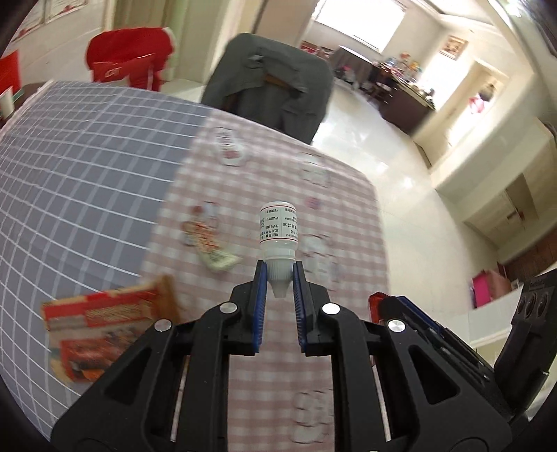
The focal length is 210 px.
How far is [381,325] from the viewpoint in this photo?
0.219 ft

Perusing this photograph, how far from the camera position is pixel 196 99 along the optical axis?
5.188 ft

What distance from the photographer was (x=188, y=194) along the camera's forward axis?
262mm

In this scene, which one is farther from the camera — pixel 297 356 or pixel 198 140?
pixel 198 140

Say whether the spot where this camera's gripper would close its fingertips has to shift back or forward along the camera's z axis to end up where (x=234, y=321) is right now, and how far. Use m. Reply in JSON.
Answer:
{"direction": "back", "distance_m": 0.058}

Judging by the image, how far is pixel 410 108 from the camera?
108.30 inches

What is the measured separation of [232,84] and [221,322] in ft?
3.12

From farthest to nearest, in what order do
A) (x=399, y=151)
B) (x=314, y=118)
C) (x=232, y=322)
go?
1. (x=399, y=151)
2. (x=314, y=118)
3. (x=232, y=322)

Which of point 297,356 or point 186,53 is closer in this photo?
point 297,356

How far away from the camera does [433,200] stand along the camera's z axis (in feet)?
7.00

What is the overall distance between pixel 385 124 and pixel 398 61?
79.87 inches

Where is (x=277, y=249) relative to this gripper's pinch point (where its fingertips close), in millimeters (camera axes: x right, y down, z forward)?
(-1, -14, -5)

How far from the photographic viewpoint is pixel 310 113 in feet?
2.78

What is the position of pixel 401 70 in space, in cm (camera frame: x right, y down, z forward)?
(256.7, -302.7, 318.2)

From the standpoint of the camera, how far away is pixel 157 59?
0.54 metres

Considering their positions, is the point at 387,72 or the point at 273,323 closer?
the point at 273,323

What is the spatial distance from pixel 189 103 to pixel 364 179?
15.33 inches

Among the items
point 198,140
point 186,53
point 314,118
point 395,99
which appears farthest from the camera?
point 395,99

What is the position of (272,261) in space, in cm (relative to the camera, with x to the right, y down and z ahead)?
(-0.4, 2.7, 12.2)

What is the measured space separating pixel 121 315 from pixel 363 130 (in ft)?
8.97

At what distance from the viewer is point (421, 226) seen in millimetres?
1713

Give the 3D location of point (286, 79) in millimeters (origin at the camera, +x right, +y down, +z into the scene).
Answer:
(31, -561, 764)

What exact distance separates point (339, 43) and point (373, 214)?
4.51 metres

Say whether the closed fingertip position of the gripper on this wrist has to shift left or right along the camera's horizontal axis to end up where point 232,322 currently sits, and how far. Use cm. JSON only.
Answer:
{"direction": "left", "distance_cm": 1.7}

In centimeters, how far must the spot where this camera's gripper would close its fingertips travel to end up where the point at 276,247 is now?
1.6

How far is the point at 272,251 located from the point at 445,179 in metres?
3.06

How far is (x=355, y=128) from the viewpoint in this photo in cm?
229.3
